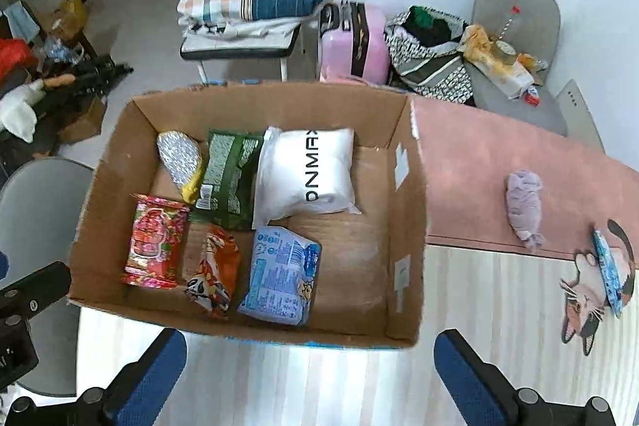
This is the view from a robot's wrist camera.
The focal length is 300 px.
If a grasp were aimed at the exact centre of this view, on which side of the gripper would the silver-yellow pouch seen at (180, 156) be, left or right? Left.
Exchanging the blue pack seen at (282, 277) with the red pack seen at (151, 241), does the blue pack seen at (282, 277) travel toward the image's left or right side? Left.
If detections are sorted by top-left-origin y in ascending order, which comes first, the silver-yellow pouch seen at (180, 156) or the blue pack seen at (282, 277)? The silver-yellow pouch.
